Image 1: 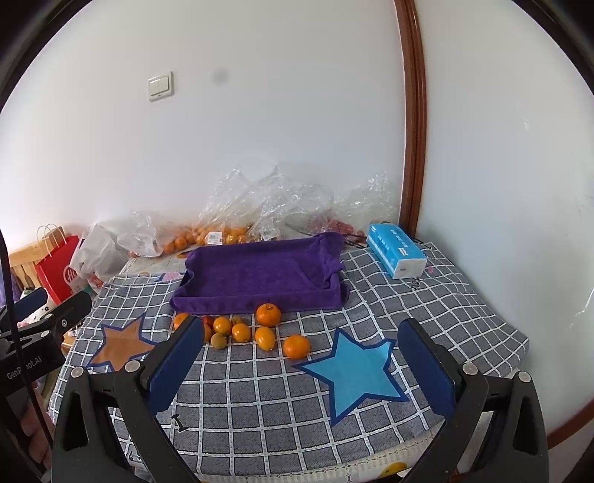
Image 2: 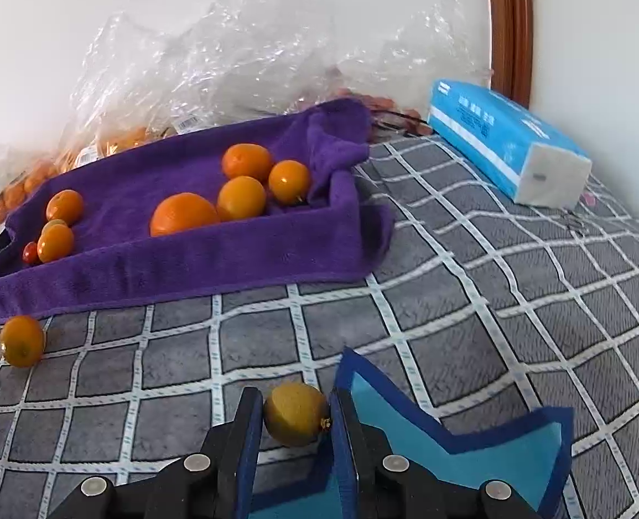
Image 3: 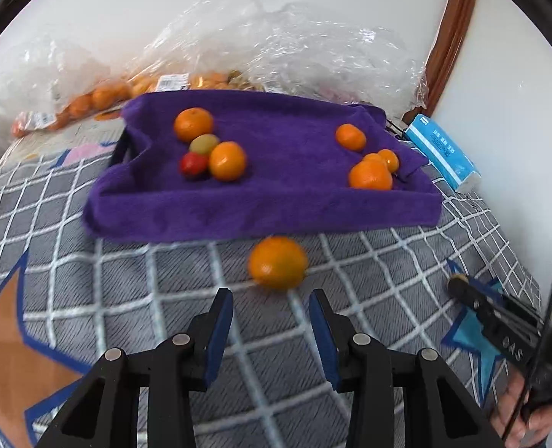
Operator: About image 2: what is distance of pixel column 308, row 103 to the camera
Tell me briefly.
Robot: Roughly 14.3 inches.
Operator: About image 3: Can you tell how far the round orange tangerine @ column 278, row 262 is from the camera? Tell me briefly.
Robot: 5.0 inches from the camera.
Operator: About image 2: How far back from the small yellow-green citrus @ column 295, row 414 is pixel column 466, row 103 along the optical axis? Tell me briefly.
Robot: 6.1 inches more distance.
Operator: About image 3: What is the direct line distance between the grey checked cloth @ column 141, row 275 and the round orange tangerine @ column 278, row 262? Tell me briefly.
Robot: They're about 3.4 inches apart.
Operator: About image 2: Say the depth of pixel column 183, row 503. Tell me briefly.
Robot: Pixel column 183, row 503 sits about 2.1 inches away.
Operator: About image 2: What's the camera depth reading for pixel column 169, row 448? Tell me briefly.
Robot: I'd estimate 4.4 inches.
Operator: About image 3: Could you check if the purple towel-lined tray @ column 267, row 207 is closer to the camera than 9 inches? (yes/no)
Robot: Yes
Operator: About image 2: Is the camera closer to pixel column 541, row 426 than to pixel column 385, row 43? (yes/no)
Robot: Yes
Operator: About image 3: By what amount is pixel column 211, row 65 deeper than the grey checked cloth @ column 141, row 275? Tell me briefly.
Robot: Something like 6.9 inches.
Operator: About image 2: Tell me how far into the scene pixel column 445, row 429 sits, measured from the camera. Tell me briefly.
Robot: That's 4.4 inches.
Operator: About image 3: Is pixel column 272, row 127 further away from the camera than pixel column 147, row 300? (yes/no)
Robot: Yes
